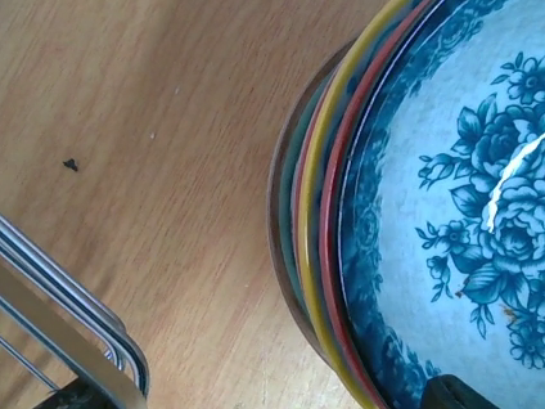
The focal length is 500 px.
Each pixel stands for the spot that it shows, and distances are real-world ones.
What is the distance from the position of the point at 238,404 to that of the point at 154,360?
37mm

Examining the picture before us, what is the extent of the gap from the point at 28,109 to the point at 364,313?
0.480 ft

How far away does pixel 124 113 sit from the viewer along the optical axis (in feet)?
0.621

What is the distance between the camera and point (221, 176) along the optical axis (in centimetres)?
19.5

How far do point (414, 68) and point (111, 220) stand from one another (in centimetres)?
13.1

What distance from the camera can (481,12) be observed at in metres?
0.096

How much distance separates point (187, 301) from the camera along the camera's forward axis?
19.3 cm

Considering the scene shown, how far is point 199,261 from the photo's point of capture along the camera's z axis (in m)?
0.194

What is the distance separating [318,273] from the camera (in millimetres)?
99

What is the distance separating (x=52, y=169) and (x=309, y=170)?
4.87 inches

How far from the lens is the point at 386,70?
91 millimetres

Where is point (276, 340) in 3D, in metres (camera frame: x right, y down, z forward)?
(0.002, 0.054, 0.198)

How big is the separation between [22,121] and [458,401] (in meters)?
0.172

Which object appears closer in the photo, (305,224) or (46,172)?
(305,224)

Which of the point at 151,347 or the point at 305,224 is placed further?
the point at 151,347

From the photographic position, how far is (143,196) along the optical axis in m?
0.190

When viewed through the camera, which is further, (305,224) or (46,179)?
(46,179)

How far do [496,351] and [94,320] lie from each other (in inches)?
5.40

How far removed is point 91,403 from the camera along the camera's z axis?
0.079 m

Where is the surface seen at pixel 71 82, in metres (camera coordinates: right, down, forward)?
(-0.075, -0.045, 0.186)

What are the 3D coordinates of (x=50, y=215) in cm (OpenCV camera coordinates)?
(-8.2, 0.4, 18.5)
